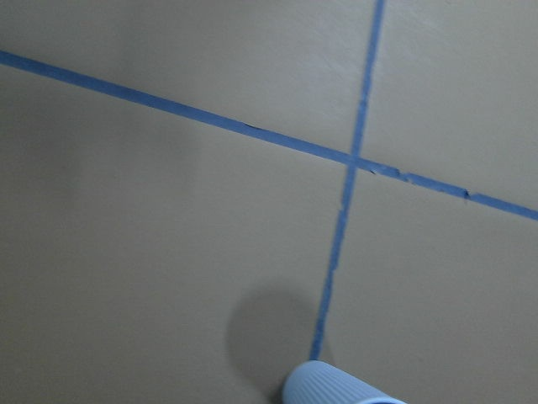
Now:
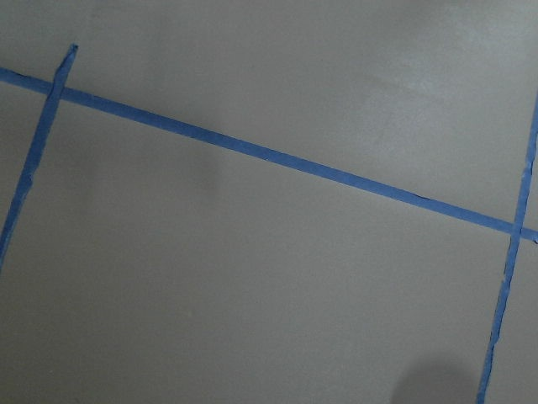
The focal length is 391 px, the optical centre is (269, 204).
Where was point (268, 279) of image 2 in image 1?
[90, 211]
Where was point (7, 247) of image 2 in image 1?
out of view
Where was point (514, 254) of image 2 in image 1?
[352, 184]
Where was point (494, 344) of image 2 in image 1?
[333, 271]
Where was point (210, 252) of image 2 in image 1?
[25, 184]
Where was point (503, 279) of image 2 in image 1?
[341, 209]
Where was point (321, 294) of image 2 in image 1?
[149, 224]
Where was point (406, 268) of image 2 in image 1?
[239, 198]
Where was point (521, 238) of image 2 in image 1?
[357, 168]
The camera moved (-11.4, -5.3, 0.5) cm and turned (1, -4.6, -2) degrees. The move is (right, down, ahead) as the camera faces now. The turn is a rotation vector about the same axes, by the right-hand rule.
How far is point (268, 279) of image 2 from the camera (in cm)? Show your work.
Match in image 1: (90, 211)
Lens distortion: small
With the camera's turn undone = (90, 211) rotated by (-1, 4.6, 2) degrees = (126, 212)
Parallax in x = 126 - 268 = -142 px
Pixels from centre = 126 - 269 = -143 px
Depth = (focal length * move right - pixels from centre * move ahead) / parallax = (391 * (-11.4) - (-143) * 0.5) / (-142) = (-4457.4 - (-71.5)) / (-142) = -4385.9 / (-142) = 30.9 cm
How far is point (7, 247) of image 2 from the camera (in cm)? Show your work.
Match in image 1: out of view, so can't triangulate
Depth by eye ≈ 27.9 cm
